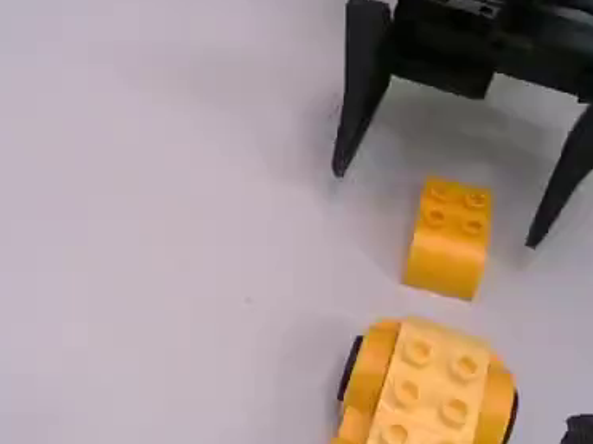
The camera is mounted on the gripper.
The z-distance from the camera to the point at <67, 261> is 284 millimetres.
The depth of the point at <55, 64> exceeds that of the point at <366, 218> by 66 millimetres.
Comparing how far the point at <499, 297> and the point at <178, 39> are from the camera, the nearer is the point at <499, 297>.
The depth of the point at <401, 93> is 375 millimetres.
Seen from the camera, the point at <203, 42> lies at a depth of 399 millimetres.
A string stretched from the point at <401, 93> to the point at <178, 39> would measure 147 millimetres.
